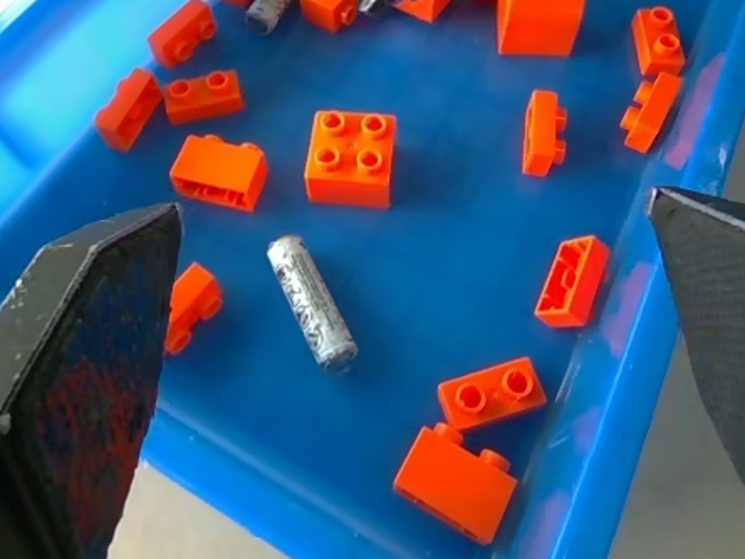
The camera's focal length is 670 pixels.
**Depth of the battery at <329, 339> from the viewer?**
0.204 m

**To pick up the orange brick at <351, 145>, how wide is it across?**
0.029 m

